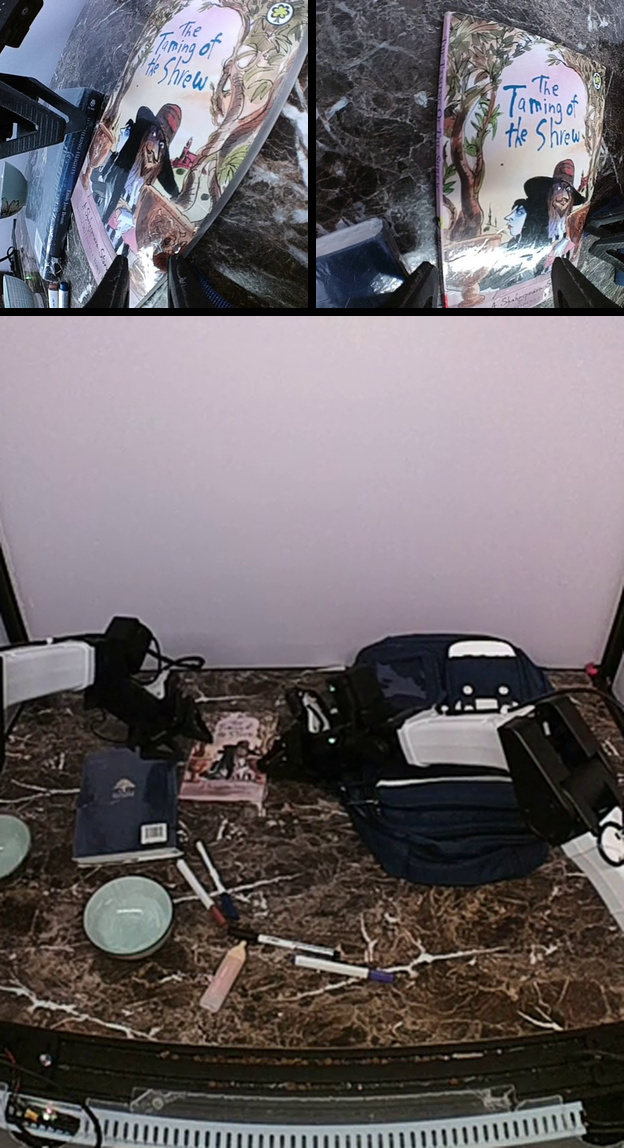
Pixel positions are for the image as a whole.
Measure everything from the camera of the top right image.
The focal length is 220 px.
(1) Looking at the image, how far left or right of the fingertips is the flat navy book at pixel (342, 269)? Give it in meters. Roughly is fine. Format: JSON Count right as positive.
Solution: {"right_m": -0.06}
